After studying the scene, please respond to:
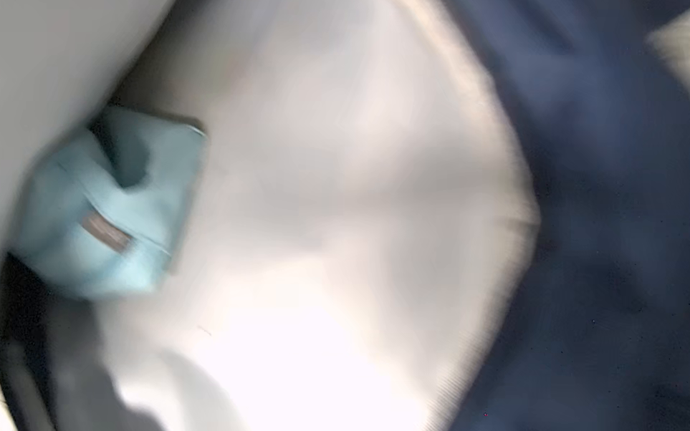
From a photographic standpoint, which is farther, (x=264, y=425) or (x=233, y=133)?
(x=233, y=133)

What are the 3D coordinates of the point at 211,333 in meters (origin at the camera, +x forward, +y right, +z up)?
(0.196, -0.057, -0.047)

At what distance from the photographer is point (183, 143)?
0.690 ft

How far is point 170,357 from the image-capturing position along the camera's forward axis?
0.20 m

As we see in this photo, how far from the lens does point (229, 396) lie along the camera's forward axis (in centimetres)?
18.9

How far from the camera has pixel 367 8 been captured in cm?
20.2

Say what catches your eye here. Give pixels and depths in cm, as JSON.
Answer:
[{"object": "small light-blue fabric pouch", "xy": [115, 219], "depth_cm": 18.9}]

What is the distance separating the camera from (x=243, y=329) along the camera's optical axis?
0.19 m

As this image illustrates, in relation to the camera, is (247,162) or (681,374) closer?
(681,374)

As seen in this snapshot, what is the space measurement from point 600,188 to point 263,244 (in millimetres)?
114

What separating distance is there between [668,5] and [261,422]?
0.24 meters

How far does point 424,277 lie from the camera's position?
0.18 m

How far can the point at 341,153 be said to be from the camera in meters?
0.19

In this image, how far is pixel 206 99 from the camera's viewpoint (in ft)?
0.73

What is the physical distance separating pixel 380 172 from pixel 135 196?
0.10 m

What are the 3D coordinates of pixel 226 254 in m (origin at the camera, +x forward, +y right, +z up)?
(0.200, -0.051, -0.016)

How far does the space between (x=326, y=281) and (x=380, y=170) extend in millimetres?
44

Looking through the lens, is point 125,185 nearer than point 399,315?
No
